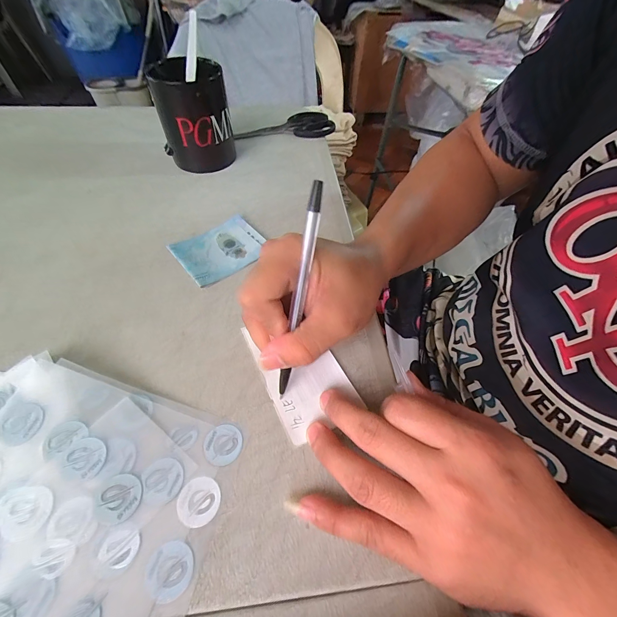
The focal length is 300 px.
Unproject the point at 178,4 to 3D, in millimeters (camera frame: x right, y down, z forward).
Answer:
(-833, -1949, 1906)

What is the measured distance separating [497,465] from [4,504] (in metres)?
0.26

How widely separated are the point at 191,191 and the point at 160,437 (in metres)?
0.28

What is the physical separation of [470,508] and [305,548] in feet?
0.30

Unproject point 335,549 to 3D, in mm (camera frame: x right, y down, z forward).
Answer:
(15, 133, 164)

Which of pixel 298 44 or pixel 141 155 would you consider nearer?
pixel 141 155

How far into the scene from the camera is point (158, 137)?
1.417ft

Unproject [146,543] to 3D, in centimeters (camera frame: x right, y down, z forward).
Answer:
(-8.9, 12.9, 16.3)

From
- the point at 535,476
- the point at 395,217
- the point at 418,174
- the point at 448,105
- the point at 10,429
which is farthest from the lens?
the point at 448,105

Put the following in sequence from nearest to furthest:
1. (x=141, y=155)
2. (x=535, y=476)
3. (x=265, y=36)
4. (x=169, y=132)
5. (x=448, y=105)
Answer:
(x=535, y=476), (x=169, y=132), (x=141, y=155), (x=265, y=36), (x=448, y=105)

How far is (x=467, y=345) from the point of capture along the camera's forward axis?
0.32m

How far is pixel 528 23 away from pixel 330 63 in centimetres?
57.8

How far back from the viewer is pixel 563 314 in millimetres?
233

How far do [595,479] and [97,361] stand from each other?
1.262 ft

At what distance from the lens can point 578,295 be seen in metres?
0.22

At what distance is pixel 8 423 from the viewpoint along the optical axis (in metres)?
0.19

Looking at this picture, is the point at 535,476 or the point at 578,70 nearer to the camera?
the point at 535,476

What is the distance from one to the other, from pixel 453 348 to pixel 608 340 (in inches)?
5.66

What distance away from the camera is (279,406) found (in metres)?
0.21

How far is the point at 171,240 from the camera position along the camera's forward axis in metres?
0.30

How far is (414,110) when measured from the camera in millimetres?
1244

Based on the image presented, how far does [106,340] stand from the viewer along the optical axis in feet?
0.77

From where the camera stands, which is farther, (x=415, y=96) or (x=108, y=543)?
(x=415, y=96)
